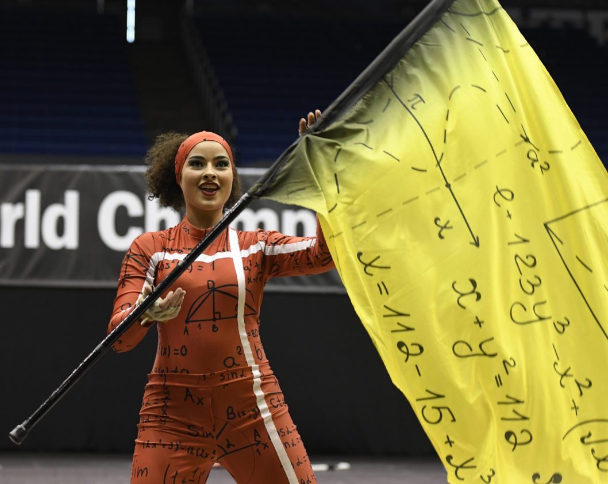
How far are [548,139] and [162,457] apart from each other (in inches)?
58.9

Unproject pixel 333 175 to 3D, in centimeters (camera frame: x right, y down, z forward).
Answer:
(9, -20, 541)

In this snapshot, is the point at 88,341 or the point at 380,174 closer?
the point at 380,174

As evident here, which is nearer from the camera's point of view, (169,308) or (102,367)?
(169,308)

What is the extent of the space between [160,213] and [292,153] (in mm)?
9257

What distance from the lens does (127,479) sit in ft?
42.2

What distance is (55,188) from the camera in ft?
48.1

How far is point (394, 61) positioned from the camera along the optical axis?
5.41m

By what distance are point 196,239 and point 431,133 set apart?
1.01 m

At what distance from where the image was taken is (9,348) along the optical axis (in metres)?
15.2

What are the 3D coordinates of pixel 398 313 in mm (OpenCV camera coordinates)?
(270, 205, 5148)

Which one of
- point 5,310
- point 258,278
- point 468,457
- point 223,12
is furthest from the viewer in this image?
point 223,12

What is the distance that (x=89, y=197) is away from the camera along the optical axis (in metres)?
14.7

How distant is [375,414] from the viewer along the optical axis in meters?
15.4

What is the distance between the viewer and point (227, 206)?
23.2 feet

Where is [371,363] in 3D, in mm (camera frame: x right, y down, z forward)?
(576, 1037, 15352)

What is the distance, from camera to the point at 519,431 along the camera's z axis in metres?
4.92

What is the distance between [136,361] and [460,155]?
33.4ft

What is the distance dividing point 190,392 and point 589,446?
1305mm

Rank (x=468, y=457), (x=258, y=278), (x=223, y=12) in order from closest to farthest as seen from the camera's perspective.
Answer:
(x=468, y=457) < (x=258, y=278) < (x=223, y=12)

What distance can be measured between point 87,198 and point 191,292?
9.16 metres

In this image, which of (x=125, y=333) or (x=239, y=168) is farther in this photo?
(x=239, y=168)

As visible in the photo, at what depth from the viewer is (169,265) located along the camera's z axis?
5.81m
